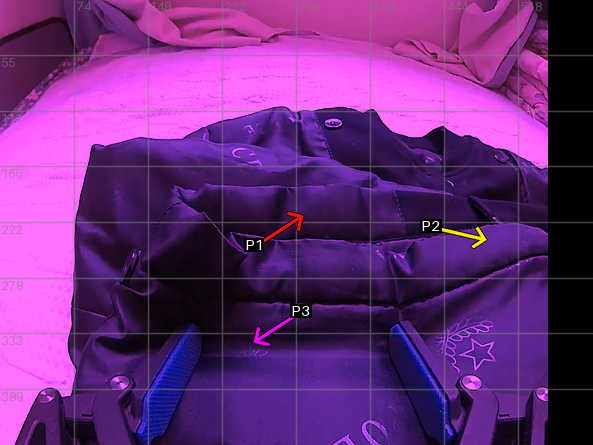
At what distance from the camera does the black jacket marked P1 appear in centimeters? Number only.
12.9
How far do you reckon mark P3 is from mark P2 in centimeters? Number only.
12.7
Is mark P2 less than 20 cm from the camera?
Yes
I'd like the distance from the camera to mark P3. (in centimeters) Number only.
10.2
